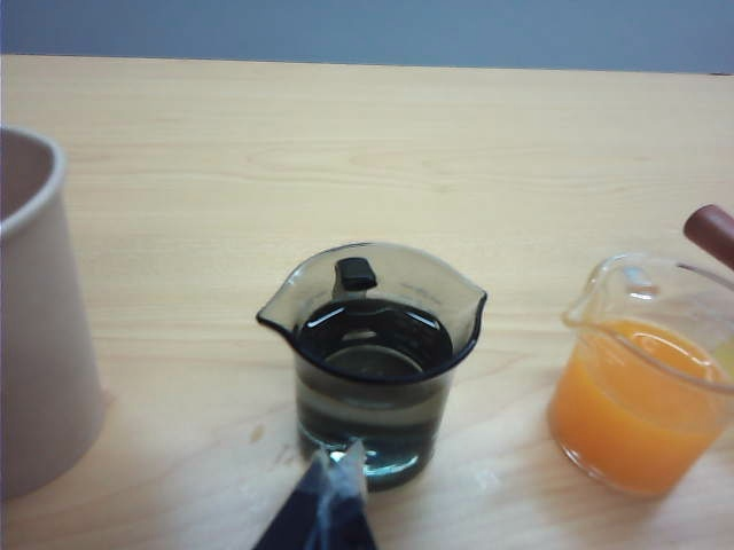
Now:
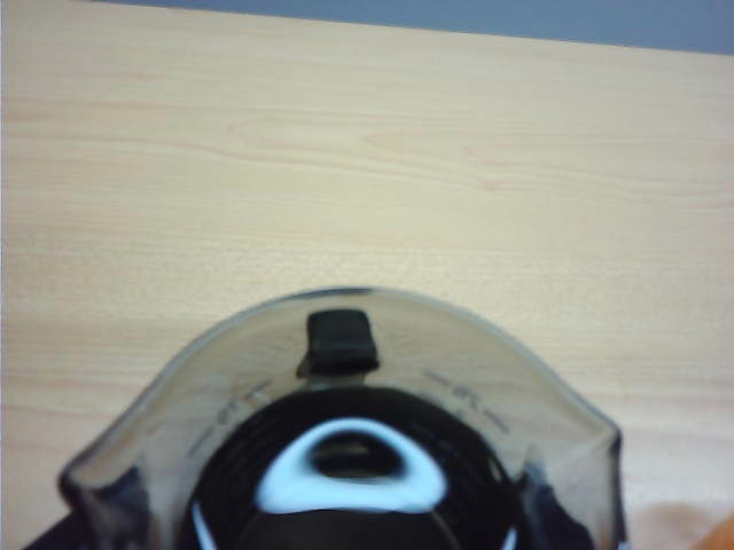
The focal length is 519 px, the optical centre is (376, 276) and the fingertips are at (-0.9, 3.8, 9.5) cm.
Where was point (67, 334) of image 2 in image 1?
[176, 299]
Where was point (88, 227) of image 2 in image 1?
[169, 234]
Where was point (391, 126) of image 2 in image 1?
[368, 149]
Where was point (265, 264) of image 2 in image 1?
[292, 250]
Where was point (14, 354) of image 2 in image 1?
[145, 312]
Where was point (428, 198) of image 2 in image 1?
[398, 201]
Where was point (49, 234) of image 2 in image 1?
[144, 239]
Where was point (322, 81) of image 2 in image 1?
[312, 116]
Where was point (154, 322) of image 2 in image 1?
[229, 289]
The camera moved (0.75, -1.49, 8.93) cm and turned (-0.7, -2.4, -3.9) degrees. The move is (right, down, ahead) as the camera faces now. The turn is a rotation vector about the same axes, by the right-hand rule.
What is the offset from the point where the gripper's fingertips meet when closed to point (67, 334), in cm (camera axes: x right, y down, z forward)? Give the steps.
Match in image 1: (176, 299)
Lens distortion: small
Without the rotation = (176, 299) rotated by (0.7, 2.4, 3.9) degrees = (200, 280)
Parallax in x = 200 - 67 = 133 px
Pixels from centre = 200 - 376 = -176 px
Depth = (focal length · move right - pixels from centre · move ahead) / parallax = (519 · 0.75 - (-176) · 8.93) / 133 = (389.25 - (-1571.68)) / 133 = 1960.93 / 133 = 14.7 cm
Right of the camera = (x - centre x) · depth / focal length = (67 - 376) · 14.7 / 519 = -8.8 cm
Down from the camera = (y - centre y) · depth / focal length = (334 - 276) · 14.7 / 519 = 1.6 cm
From the fingertips = (right, down, depth) - fingertips = (-8.8, 1.6, 14.7) - (-0.9, 3.8, 9.5) = (-7.9, -2.2, 5.2) cm
Would closing now pinch that exact spot? no
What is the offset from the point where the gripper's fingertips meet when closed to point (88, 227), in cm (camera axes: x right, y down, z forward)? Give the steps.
Match in image 1: (169, 234)
Lens distortion: small
Without the rotation = (169, 234) rotated by (0.7, 2.4, 3.9) degrees = (197, 215)
Parallax in x = 197 - 88 = 109 px
Pixels from centre = 197 - 376 = -179 px
Depth = (focal length · move right - pixels from centre · move ahead) / parallax = (519 · 0.75 - (-179) · 8.93) / 109 = (389.25 - (-1598.47)) / 109 = 1987.72 / 109 = 18.2 cm
Right of the camera = (x - centre x) · depth / focal length = (88 - 376) · 18.2 / 519 = -10.1 cm
Down from the camera = (y - centre y) · depth / focal length = (227 - 276) · 18.2 / 519 = -1.7 cm
From the fingertips = (right, down, depth) - fingertips = (-10.1, -1.7, 18.2) - (-0.9, 3.8, 9.5) = (-9.2, -5.5, 8.7) cm
Would closing now pinch that exact spot? no
